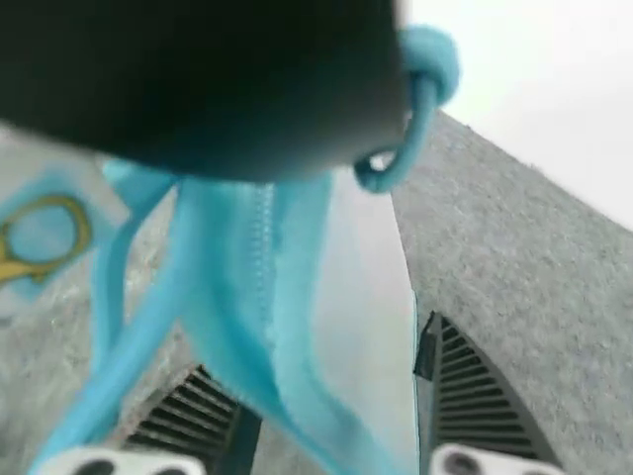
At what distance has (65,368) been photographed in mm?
225

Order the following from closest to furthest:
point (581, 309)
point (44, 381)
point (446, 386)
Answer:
point (446, 386) < point (44, 381) < point (581, 309)

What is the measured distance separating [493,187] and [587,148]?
10.2cm

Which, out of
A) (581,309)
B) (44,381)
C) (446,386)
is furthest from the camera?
(581,309)

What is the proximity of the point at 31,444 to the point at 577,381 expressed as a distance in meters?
0.301

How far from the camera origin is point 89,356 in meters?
0.229

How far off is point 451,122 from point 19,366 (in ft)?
1.139

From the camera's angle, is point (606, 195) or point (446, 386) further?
point (606, 195)

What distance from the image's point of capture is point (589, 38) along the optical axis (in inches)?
13.54

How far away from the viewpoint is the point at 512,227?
335mm

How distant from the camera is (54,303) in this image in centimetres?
24.0

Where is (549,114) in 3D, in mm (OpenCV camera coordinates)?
(201, -100, 382)

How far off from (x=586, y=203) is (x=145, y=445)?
38.7 centimetres

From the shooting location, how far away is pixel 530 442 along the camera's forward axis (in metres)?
0.080

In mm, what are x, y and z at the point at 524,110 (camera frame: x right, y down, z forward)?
(184, -106, 390)

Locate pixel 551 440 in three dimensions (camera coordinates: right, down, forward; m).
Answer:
(0.136, 0.118, 0.255)

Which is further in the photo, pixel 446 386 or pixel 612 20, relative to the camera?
pixel 612 20

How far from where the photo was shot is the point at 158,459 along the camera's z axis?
0.235 ft

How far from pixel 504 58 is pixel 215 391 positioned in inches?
14.98

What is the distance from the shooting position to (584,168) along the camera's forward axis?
382 millimetres

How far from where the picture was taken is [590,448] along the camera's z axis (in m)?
0.257

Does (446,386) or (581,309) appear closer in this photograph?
(446,386)

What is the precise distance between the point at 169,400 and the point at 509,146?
36.7cm
